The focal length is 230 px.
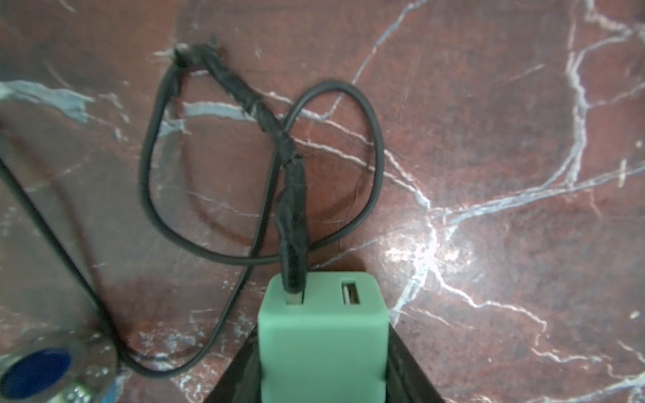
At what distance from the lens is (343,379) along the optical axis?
0.069 metres

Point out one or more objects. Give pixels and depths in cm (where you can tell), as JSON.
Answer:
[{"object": "green USB charger", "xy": [322, 348], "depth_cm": 6.7}, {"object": "black cable", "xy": [377, 157]}]

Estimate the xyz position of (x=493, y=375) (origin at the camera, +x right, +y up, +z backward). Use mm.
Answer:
(79, -75, -103)

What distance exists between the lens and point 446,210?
0.279 feet

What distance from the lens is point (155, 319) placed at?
0.096 meters

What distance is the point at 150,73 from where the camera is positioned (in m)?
0.074

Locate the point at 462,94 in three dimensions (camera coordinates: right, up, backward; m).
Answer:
(0.047, 0.033, -0.076)

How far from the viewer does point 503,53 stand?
0.240ft

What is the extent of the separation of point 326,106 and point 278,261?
5.6cm

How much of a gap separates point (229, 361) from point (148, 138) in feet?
0.303

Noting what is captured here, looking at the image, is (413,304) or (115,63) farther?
(413,304)

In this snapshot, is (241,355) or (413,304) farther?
(413,304)

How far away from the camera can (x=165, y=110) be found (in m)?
0.077

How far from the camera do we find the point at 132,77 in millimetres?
75

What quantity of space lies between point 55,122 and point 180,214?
0.163 feet

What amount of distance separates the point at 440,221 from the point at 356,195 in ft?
0.111

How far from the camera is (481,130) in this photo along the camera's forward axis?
0.079 metres
